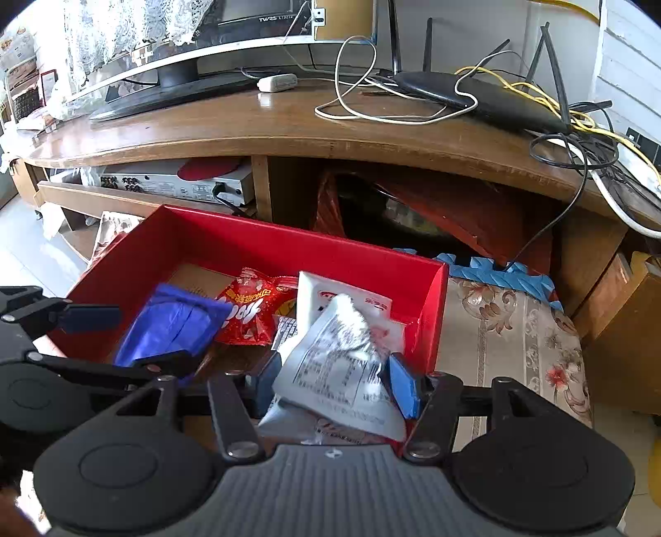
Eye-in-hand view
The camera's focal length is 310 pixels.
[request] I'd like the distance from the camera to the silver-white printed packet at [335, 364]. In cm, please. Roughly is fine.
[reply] approximately 14 cm
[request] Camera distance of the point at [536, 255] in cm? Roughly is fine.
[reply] approximately 36 cm
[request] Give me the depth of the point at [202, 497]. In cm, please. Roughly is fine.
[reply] approximately 4 cm
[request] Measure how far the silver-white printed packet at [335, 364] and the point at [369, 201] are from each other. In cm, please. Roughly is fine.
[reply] approximately 26 cm
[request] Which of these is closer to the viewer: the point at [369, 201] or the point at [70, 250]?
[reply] the point at [369, 201]
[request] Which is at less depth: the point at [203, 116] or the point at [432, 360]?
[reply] the point at [432, 360]
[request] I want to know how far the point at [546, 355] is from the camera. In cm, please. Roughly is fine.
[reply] approximately 23 cm
